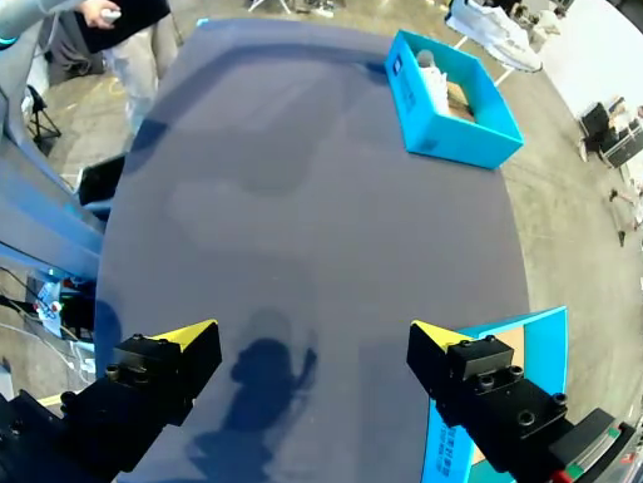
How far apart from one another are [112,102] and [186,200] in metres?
1.829

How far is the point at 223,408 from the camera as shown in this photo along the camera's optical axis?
0.357 metres

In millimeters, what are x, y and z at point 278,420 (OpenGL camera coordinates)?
(-70, -304, -368)

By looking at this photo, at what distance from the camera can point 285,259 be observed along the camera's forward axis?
45.3 cm

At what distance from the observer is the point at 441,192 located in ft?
1.827

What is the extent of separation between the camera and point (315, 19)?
1.972 meters

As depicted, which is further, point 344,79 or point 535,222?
point 535,222

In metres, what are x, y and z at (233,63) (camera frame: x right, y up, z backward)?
(-0.242, 0.491, -0.581)

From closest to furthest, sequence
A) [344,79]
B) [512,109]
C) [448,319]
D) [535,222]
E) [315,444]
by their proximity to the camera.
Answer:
[315,444]
[448,319]
[344,79]
[535,222]
[512,109]

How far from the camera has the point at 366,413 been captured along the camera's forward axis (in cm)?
39.4

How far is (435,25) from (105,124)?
3.986 meters

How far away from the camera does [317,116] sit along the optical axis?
56.1 cm

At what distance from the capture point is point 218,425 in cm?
34.5

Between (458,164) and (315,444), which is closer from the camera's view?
(315,444)

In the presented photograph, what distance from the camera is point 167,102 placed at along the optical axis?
0.510 metres

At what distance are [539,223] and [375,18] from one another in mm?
2775

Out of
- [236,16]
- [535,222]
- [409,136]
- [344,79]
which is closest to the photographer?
[409,136]

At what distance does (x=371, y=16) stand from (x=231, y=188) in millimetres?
3117

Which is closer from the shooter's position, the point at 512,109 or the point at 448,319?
the point at 448,319

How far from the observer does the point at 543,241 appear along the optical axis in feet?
5.318

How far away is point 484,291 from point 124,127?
201.6 centimetres

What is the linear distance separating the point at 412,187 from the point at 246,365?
19.01 inches

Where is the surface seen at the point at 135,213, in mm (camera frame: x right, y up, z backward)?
(-364, 50, -424)
